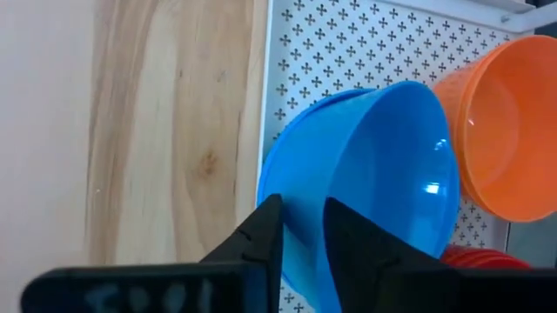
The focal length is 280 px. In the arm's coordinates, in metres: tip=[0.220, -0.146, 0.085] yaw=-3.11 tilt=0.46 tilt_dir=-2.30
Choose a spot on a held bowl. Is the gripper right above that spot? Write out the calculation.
Held bowl: pixel (383, 174)
Where the gripper would land: (255, 185)
Gap right in the picture: about 0.065 m
Gap up in the picture: about 0.009 m
Picture right, in the arm's axes = (cos(yaw), sin(yaw)) = (cos(-3.11), sin(-3.11)) = (-1.000, -0.032)
Picture up, in the arm's axes = (-sin(yaw), cos(yaw)) = (0.032, -1.000)
Move = gap right * picture right + gap up * picture up = 0.065 * (-1.000, -0.032) + 0.009 * (0.032, -1.000) = (-0.065, -0.011) m
Target = tip + move = (0.220, -0.146) + (-0.065, -0.011) = (0.155, -0.157) m
Length of the move = sqrt((-0.065)^2 + (-0.011)^2) = 0.066 m
Lined up (within 0.02 m)? 0.066 >= 0.02, so no
